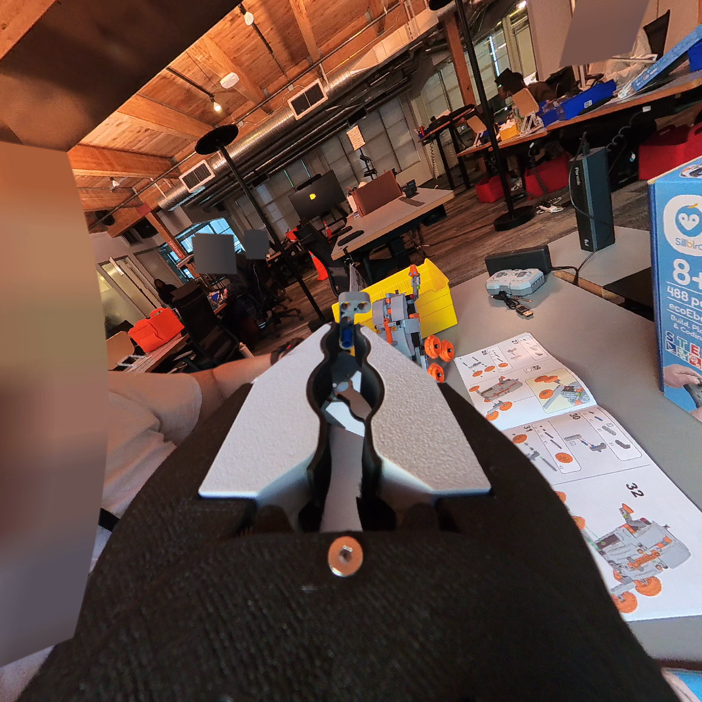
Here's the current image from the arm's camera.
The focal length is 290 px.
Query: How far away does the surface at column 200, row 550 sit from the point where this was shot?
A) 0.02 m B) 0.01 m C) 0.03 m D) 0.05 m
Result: D
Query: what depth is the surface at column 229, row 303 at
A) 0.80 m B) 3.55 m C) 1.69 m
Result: B
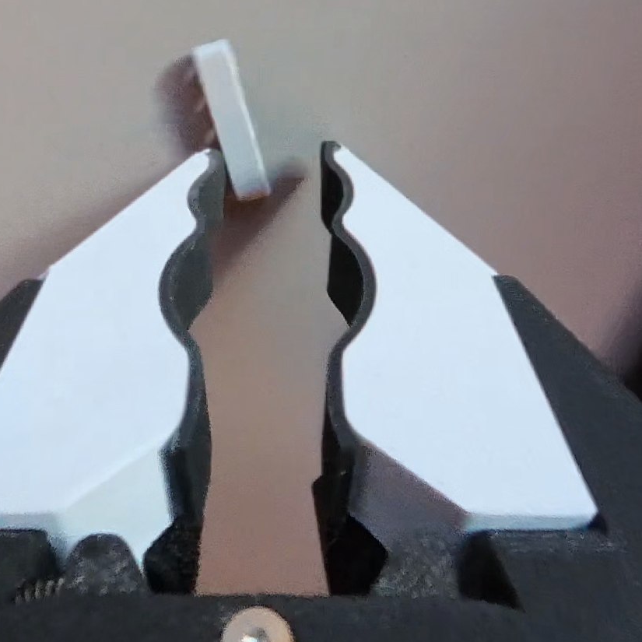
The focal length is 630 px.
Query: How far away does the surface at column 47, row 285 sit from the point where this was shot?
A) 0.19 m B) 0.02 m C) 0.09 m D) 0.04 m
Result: C
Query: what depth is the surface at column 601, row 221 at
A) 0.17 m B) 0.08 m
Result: A
